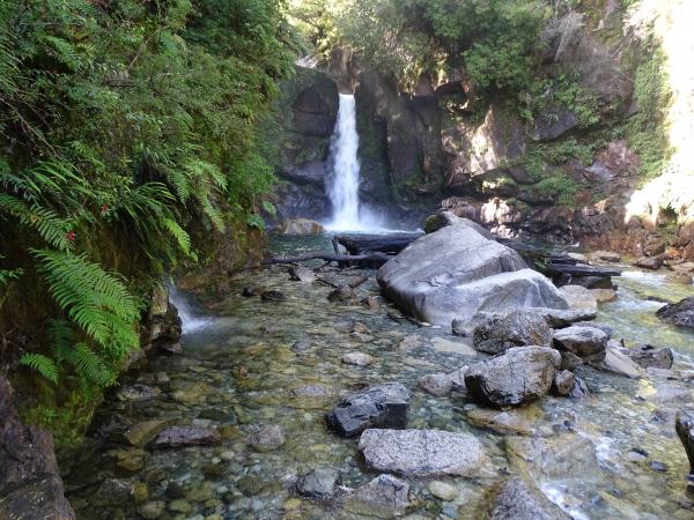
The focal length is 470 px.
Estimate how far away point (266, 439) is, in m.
3.576
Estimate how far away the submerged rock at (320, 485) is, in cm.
304.3
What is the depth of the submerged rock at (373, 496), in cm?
291.0
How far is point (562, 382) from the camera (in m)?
4.570
